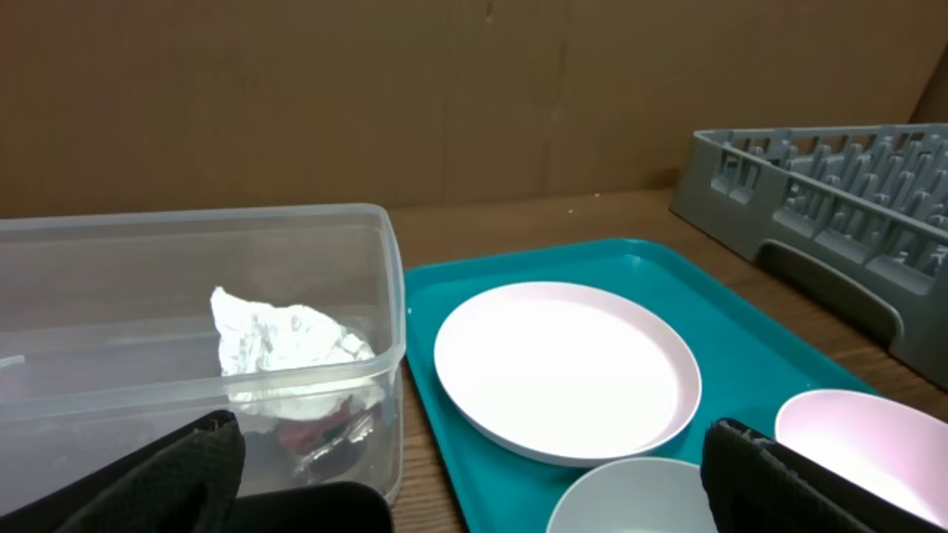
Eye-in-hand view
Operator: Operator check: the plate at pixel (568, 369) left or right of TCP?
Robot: right
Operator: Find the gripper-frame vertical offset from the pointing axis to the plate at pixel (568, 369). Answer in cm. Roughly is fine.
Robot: 15 down
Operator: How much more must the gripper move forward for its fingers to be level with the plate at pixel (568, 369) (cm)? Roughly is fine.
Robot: 22
